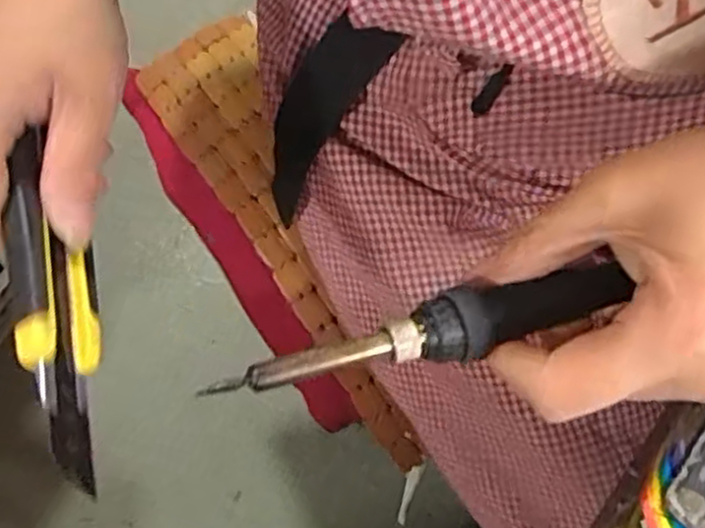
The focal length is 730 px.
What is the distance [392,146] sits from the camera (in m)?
0.36

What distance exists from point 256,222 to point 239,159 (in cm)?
4.8

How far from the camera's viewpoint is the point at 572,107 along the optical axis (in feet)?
1.11

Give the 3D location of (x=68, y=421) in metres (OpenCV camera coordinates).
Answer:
(-0.089, 0.049, 0.222)

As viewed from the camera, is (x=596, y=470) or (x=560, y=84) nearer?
(x=560, y=84)

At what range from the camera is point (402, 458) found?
0.52m

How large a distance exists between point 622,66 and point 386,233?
15.3 cm

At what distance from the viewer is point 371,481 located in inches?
36.89

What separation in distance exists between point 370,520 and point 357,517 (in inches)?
0.66

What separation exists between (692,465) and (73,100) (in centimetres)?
24.8

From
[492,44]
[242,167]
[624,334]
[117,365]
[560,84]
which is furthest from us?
[117,365]

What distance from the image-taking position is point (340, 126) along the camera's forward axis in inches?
14.46

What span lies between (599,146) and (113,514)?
77.5 cm

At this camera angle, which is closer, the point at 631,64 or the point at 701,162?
the point at 701,162

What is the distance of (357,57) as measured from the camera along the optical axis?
0.35m

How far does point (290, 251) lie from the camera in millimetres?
485

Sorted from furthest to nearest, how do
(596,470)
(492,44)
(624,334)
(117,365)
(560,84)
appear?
(117,365) > (596,470) > (560,84) > (492,44) > (624,334)

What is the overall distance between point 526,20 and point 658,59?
2.17 inches

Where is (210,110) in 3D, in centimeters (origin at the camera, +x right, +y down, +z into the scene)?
(-10.3, -11.1, 51.0)

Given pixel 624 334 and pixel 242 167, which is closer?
pixel 624 334

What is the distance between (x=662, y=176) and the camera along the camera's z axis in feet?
0.69

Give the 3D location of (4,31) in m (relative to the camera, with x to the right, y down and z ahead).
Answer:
(-0.122, -0.082, 0.241)

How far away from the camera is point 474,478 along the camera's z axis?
0.44 m
